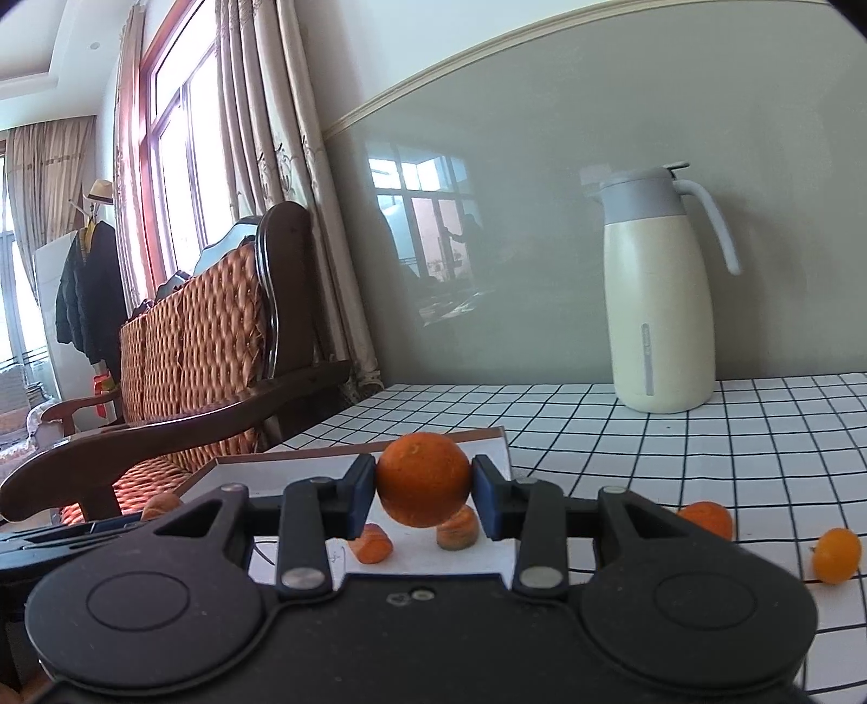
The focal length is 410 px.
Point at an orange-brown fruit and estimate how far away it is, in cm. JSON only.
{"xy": [422, 473], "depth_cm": 12.3}
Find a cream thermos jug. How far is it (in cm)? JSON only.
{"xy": [657, 294], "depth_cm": 36.5}
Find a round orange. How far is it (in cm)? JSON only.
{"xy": [705, 514], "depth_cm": 18.5}
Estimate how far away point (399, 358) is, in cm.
79.2
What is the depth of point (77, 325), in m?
1.640
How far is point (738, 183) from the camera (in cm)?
36.4
